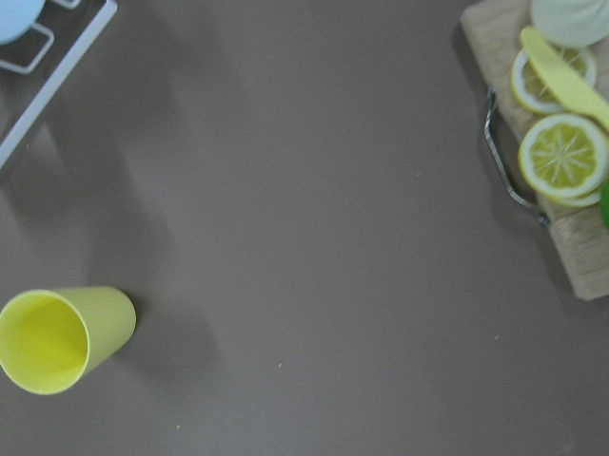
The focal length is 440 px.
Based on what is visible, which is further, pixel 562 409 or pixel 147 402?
pixel 147 402

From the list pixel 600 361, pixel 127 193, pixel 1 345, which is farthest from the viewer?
pixel 127 193

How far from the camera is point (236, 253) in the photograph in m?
0.37

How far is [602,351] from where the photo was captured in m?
0.33

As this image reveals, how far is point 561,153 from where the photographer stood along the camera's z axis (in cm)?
30.4

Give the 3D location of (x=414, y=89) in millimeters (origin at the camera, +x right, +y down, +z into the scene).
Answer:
(85, -110, 344)

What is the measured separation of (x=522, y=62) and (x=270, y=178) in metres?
0.20

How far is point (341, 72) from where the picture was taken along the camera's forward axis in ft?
1.15

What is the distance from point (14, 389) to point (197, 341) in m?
0.18

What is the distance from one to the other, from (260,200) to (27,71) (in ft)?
0.79

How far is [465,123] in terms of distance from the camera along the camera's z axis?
33.9 centimetres

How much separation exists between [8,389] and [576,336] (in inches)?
19.04

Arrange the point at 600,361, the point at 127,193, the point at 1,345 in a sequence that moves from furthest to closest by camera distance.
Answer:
the point at 127,193 > the point at 600,361 > the point at 1,345

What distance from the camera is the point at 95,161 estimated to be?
1.257 ft

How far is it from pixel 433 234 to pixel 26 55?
38.4cm

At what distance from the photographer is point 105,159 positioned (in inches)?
15.04

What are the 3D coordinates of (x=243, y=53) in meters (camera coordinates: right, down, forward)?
(-0.051, -0.145, 0.362)

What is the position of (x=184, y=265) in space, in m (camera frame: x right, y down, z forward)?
(-0.102, 0.029, 0.373)

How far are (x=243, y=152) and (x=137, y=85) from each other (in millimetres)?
110

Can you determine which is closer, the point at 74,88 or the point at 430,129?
the point at 430,129

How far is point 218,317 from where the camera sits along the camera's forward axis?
0.37 m

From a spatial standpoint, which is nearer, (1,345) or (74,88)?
(1,345)

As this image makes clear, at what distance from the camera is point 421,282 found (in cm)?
34.6
